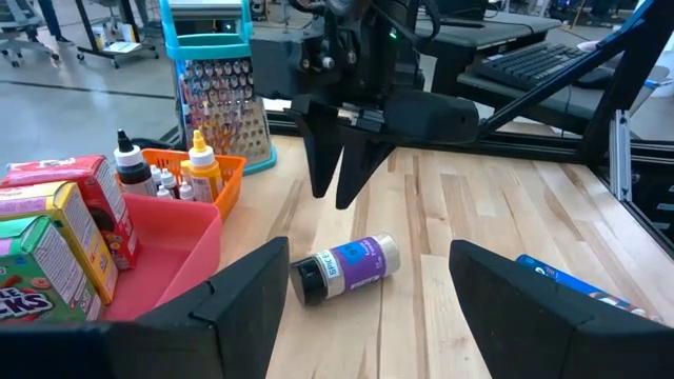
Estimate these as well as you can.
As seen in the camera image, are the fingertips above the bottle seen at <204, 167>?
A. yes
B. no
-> B.
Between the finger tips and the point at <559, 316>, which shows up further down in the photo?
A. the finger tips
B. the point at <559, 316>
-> B.
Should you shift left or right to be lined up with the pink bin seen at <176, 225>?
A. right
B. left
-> B.
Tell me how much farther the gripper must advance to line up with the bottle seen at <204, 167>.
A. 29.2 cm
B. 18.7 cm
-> A.
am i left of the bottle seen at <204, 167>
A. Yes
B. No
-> B.
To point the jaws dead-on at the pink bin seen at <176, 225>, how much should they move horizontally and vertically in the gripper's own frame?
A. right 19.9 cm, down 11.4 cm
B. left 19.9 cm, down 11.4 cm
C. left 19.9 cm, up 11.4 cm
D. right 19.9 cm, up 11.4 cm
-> B.
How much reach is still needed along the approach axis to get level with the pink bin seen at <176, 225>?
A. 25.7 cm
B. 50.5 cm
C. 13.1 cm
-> A.
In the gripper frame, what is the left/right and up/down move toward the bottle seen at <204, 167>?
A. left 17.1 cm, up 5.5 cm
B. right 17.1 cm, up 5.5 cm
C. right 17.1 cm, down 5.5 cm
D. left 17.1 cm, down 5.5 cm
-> D.
